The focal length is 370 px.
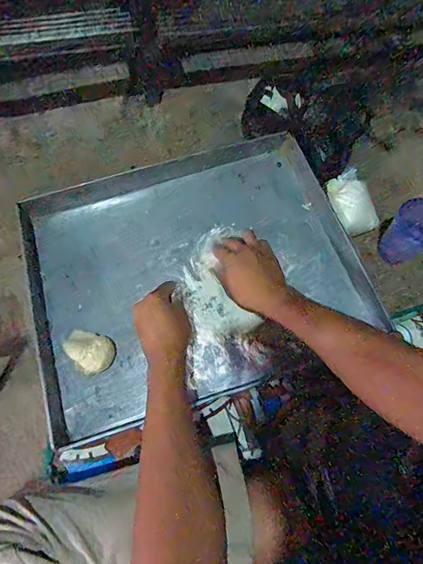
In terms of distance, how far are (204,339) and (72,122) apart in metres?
0.52

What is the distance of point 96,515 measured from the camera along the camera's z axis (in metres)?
0.39

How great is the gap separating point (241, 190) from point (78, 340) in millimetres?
389

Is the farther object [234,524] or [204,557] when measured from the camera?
[234,524]

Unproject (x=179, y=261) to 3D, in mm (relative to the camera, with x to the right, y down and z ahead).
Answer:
(-56, -35, 645)

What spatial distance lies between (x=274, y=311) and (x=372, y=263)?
251 mm

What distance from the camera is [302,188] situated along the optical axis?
2.191 ft

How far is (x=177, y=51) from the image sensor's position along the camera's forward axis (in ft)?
2.34

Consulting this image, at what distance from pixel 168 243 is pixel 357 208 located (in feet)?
1.09

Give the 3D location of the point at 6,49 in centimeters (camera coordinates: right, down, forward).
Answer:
(-36.0, -40.7, 65.5)

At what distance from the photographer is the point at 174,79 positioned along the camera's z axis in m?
0.74

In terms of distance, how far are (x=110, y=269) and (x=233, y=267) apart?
22.1cm

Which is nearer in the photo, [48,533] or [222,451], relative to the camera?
[48,533]

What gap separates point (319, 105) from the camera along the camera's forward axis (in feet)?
2.18

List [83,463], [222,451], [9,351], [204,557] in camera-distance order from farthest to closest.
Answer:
[9,351] > [83,463] > [222,451] > [204,557]

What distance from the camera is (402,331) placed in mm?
599

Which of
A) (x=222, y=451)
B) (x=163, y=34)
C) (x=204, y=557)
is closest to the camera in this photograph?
(x=204, y=557)

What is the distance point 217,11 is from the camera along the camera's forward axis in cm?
65.0

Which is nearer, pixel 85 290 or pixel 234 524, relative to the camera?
pixel 234 524

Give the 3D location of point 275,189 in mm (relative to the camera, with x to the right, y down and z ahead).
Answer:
(117, -170, 687)

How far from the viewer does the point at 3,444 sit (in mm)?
535

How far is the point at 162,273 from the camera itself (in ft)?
2.10

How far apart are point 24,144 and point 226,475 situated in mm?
683
